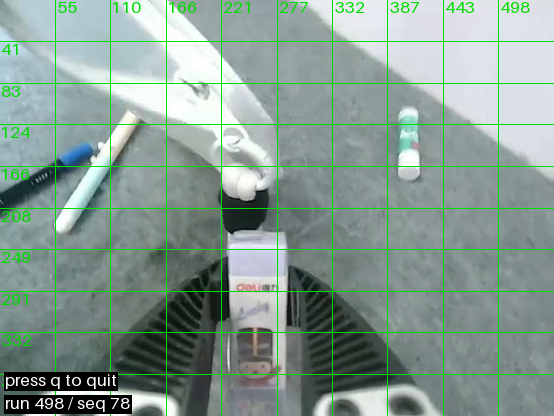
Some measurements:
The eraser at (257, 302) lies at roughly 0.121 m from the camera.
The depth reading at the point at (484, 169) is 0.395 m.
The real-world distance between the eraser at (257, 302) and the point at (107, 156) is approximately 0.255 m.
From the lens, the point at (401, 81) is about 0.445 m away.
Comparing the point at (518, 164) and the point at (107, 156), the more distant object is the point at (518, 164).
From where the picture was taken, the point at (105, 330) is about 0.262 m away.
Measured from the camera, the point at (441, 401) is 0.272 m away.
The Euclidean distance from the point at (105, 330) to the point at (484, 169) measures 0.368 m.
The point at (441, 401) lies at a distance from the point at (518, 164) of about 0.262 m.
